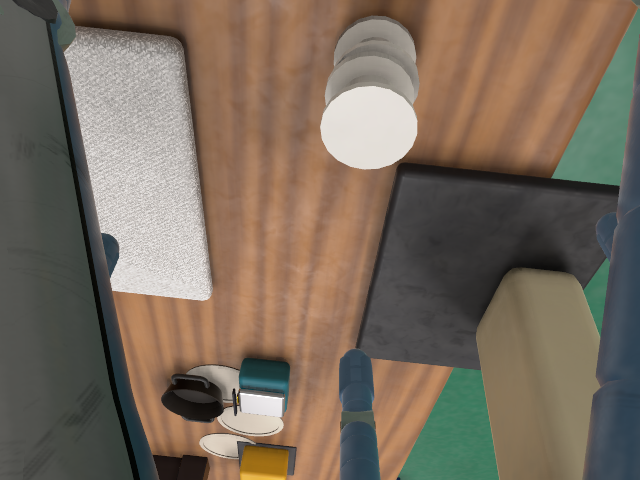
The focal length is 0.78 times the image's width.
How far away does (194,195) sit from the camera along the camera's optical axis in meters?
0.683

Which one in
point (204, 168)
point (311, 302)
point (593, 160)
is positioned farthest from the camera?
point (593, 160)

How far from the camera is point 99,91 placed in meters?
0.575

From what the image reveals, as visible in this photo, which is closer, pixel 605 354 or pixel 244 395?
pixel 605 354

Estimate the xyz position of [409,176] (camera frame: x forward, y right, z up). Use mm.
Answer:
(633, 113, 80)

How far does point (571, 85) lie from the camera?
56.2 cm

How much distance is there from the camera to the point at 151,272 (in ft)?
2.626

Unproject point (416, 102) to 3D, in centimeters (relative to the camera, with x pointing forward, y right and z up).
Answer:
(59.1, 11.4, 16.2)

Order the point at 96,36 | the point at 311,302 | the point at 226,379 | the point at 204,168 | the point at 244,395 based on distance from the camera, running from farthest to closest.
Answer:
the point at 226,379 > the point at 244,395 > the point at 311,302 > the point at 204,168 > the point at 96,36

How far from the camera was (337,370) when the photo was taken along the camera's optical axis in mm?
1035

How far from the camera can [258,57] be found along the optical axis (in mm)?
567

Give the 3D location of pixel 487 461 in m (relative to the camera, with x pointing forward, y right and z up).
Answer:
(3.151, 1.051, -1.390)

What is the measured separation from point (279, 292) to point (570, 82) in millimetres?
536

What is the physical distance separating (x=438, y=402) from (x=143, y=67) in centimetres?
250.3

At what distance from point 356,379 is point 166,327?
0.831m

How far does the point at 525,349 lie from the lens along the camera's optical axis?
63.0cm

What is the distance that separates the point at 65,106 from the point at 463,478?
3823 millimetres

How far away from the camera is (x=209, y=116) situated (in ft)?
2.058

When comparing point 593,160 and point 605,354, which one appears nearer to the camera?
point 605,354

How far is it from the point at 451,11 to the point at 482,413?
260.0cm

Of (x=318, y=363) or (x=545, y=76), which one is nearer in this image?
(x=545, y=76)

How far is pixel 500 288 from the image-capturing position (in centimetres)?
72.9
